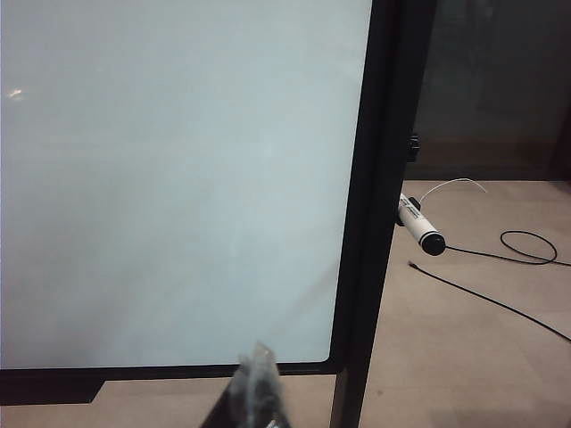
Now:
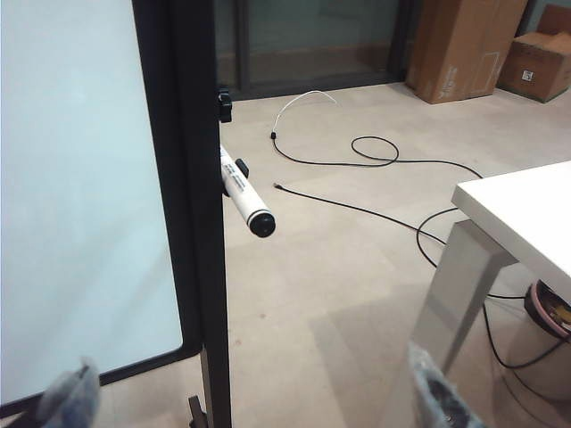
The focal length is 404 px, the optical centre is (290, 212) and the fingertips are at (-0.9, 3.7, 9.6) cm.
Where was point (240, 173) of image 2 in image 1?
[413, 206]
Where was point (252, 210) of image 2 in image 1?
[424, 231]
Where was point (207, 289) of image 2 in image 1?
[362, 307]
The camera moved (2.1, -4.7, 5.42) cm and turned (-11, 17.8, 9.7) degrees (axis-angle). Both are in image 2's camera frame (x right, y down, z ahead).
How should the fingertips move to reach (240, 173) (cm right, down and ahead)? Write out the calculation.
Same point in image 1: (413, 206)
Lens distortion: small
Corrected for the turn = (413, 206) rotated by (11, -17.8, -9.7) degrees = (276, 119)
Shift in y = 119 − 173 = -54 px
Pixels from centre = 119 − 212 = -93 px
Depth = (focal length × move down − pixels from centre × move ahead) ÷ shift = (404 × (-4.7) − (-93) × 5.42) ÷ (-54) = (-1898.8 − (-504.06)) ÷ (-54) = -1394.74 ÷ (-54) = 25.8 cm
Right of the camera = (x − centre x) × depth ÷ focal length = (240 − 290) × 25.8 ÷ 404 = -3.2 cm
Down from the camera = (y − centre y) × depth ÷ focal length = (173 − 212) × 25.8 ÷ 404 = -2.5 cm
From the fingertips = (right, down, depth) − fingertips = (-3.2, -2.5, 25.8) − (-0.9, 3.7, 9.6) = (-2.3, -6.2, 16.2) cm
Between the fingers? no
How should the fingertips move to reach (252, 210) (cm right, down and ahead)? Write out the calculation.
Same point in image 1: (424, 231)
Lens distortion: small
Corrected for the turn = (424, 231) rotated by (11, -17.8, -9.7) degrees = (290, 142)
Shift in y = 142 − 210 = -68 px
Pixels from centre = 142 − 212 = -70 px
Depth = (focal length × move down − pixels from centre × move ahead) ÷ shift = (404 × (-4.7) − (-70) × 5.42) ÷ (-68) = (-1898.8 − (-379.4)) ÷ (-68) = -1519.4 ÷ (-68) = 22.3 cm
Right of the camera = (x − centre x) × depth ÷ focal length = (252 − 290) × 22.3 ÷ 404 = -2.1 cm
Down from the camera = (y − centre y) × depth ÷ focal length = (210 − 212) × 22.3 ÷ 404 = -0.1 cm
From the fingertips = (right, down, depth) − fingertips = (-2.1, -0.1, 22.3) − (-0.9, 3.7, 9.6) = (-1.2, -3.8, 12.7) cm
Between the fingers? no
